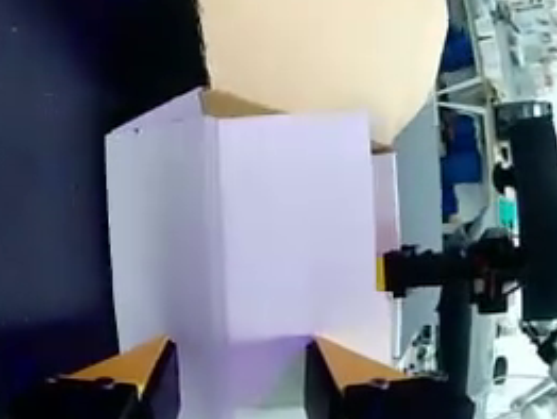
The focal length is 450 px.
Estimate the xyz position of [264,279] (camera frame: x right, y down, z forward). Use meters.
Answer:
(-0.003, 0.018, 0.115)

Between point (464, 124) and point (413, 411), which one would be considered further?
point (464, 124)

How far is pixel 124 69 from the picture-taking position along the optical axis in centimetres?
13.9

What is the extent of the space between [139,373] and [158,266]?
0.117 ft

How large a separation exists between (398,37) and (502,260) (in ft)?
0.429

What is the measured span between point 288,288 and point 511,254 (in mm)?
155

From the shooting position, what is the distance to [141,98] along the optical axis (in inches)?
5.76

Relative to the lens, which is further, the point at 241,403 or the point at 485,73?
the point at 485,73

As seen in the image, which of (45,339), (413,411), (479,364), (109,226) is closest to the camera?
(413,411)

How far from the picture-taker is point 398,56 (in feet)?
0.752

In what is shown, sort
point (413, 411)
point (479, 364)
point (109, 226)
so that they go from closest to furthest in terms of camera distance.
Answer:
point (413, 411) < point (109, 226) < point (479, 364)

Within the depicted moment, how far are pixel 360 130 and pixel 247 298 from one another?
57mm

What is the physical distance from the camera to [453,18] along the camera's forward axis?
4.136 m

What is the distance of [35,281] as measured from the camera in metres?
0.109

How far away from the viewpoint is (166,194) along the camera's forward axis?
4.59 inches

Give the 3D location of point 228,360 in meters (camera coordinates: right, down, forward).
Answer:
(-0.012, 0.039, 0.111)

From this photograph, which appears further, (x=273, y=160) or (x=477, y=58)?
(x=477, y=58)

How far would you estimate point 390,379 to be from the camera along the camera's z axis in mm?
90

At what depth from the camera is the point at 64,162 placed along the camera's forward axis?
4.69 inches

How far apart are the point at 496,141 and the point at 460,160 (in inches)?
16.86

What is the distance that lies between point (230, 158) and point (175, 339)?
52mm

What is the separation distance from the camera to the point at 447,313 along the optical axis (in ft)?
4.057

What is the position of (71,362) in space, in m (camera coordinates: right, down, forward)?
(-0.060, 0.047, 0.118)
